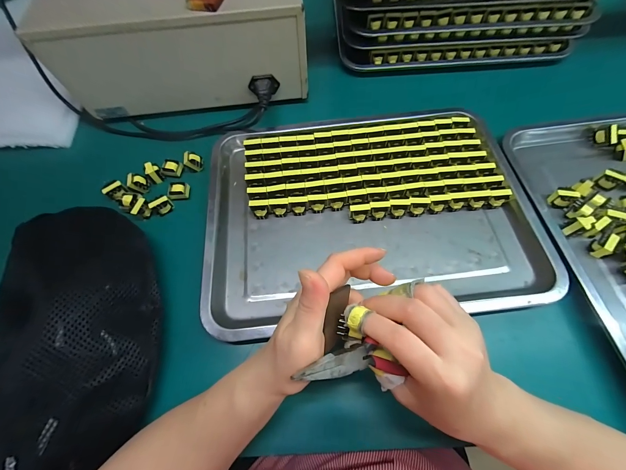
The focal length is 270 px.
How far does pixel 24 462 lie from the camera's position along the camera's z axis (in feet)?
0.712

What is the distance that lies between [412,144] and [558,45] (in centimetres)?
33.5

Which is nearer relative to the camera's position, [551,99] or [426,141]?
[426,141]

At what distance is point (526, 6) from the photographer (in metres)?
0.402

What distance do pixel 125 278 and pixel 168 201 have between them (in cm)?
11.8

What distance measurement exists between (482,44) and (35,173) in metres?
0.765

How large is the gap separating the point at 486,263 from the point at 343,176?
201 millimetres

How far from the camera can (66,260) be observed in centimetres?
27.8

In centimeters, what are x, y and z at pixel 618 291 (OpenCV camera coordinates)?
(33.5, 6.2, 29.6)

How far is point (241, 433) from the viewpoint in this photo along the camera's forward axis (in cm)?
19.5

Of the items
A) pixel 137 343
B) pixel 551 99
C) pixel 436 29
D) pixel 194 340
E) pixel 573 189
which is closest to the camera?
pixel 137 343

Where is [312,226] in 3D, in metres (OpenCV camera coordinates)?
(-0.001, -0.011, 0.351)

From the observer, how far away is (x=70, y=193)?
0.492 metres

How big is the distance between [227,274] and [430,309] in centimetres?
22.5

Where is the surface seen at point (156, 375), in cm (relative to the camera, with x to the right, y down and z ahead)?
(-15.3, 13.7, 26.4)

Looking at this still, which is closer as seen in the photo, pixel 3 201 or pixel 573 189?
pixel 573 189

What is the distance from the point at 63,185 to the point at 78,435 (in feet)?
1.420

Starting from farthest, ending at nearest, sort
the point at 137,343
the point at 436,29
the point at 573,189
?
the point at 436,29 → the point at 573,189 → the point at 137,343

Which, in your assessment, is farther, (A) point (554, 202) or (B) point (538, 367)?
(A) point (554, 202)

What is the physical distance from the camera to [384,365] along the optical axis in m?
0.187

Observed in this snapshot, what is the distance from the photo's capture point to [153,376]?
10.27 inches

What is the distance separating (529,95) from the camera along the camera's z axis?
2.071ft

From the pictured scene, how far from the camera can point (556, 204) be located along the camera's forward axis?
0.341m
